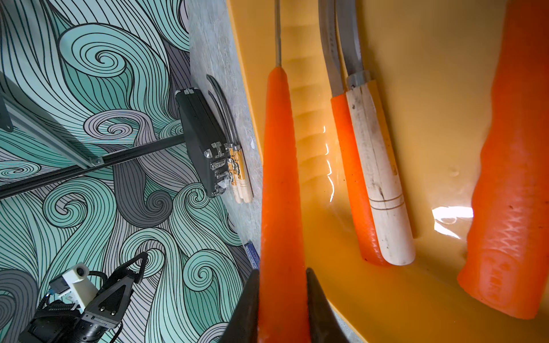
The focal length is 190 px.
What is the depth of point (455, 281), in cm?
13.6
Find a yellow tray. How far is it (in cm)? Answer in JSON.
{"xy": [431, 50], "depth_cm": 10.8}
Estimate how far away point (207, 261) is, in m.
0.82
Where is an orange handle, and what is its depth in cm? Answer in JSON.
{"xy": [504, 273], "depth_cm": 9.9}
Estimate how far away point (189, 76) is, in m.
0.60
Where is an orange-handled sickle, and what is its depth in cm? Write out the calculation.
Position in the image: (363, 219)
Edges: (333, 97), (376, 264)
Span in pixels = sqrt((376 - 333)^2 + (264 - 97)^2) = 172 px
Real span ≈ 13.8 cm
Distance from the camera = focal length * real span / span in pixels = 190 * 13.8 / 172 = 15.2 cm
